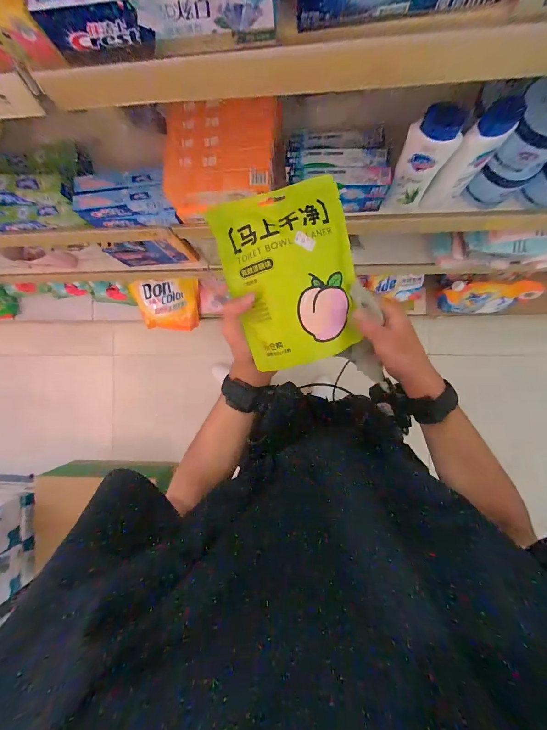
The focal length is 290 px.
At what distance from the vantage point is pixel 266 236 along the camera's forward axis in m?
0.290

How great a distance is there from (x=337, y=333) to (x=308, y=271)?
73 mm

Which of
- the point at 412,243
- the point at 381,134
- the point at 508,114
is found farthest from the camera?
the point at 412,243

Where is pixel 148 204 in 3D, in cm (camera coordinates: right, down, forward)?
(-25.4, -32.6, 59.6)

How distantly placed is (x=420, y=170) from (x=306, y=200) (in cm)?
33.1

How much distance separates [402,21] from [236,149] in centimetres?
31.2

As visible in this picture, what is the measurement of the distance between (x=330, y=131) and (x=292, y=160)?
3.10 inches

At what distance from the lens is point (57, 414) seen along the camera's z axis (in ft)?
5.821

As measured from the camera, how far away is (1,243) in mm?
821

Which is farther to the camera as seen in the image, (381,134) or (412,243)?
(412,243)

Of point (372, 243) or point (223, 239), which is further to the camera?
point (372, 243)

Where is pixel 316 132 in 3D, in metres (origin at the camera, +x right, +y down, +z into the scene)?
(0.076, -0.410, 0.516)

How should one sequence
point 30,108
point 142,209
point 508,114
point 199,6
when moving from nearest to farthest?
point 199,6
point 30,108
point 508,114
point 142,209

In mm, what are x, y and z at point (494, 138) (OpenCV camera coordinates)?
(337, -345, 447)

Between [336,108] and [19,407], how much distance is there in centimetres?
207.6

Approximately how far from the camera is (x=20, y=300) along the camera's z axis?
1339mm

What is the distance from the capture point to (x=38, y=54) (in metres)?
0.295

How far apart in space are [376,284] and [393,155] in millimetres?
659

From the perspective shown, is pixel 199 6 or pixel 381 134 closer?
pixel 199 6

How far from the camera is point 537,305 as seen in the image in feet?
4.338

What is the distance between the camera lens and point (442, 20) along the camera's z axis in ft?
0.890

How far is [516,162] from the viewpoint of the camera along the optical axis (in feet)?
1.608

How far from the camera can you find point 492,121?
0.420 metres
